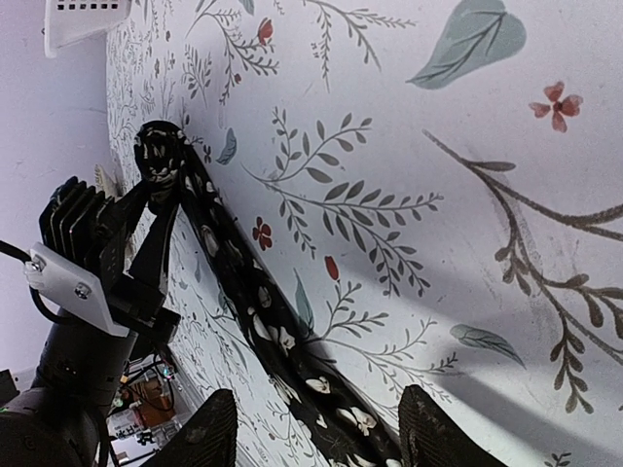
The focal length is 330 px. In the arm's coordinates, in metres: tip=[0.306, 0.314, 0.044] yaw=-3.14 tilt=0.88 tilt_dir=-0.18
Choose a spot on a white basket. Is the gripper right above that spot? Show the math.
White basket: at (72, 19)
Going straight down, the gripper lands at: (385, 356)
Gap right in the picture: about -0.351 m
Gap up in the picture: about 0.238 m
Picture right, in the arm's axes = (cos(yaw), sin(yaw)) = (cos(-3.14), sin(-3.14)) = (-1.000, -0.002)
Picture up, in the arm's axes = (-sin(yaw), cos(yaw)) = (0.002, -1.000)
Move = gap right * picture right + gap up * picture up = -0.351 * (-1.000, -0.002) + 0.238 * (0.002, -1.000) = (0.351, -0.237) m
Goal = tip + move = (0.306, 0.314) + (0.351, -0.237) = (0.657, 0.077) m
Distance to move = sqrt(0.351^2 + (-0.237)^2) = 0.424 m
Lined up (within 0.02 m)? 0.424 >= 0.02, so no
